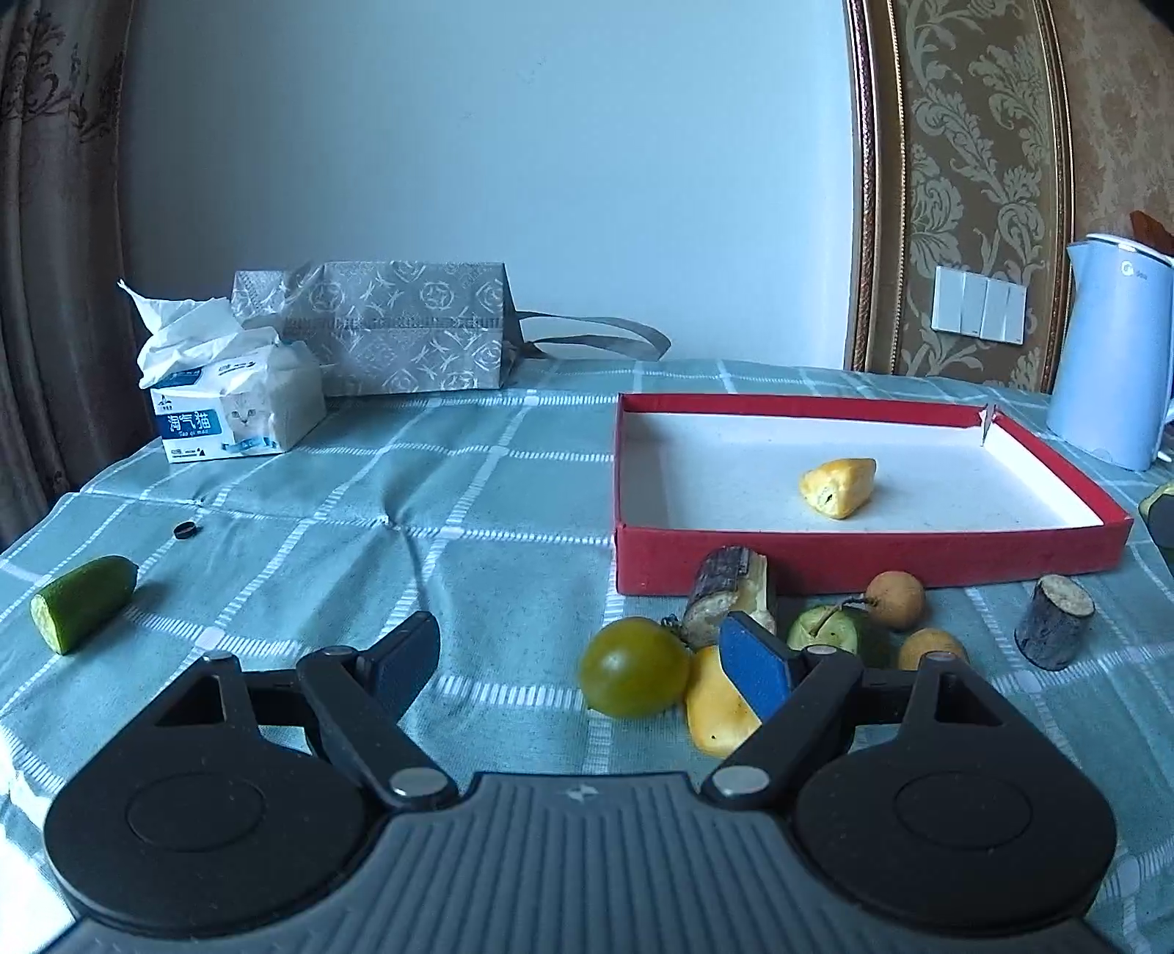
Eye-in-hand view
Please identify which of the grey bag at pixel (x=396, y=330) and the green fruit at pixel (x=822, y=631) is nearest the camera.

the green fruit

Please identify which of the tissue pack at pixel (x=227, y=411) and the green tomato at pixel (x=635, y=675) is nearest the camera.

the green tomato

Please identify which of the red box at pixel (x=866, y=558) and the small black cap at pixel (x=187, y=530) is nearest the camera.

the red box

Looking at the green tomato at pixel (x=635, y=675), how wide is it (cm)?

around 4 centimetres

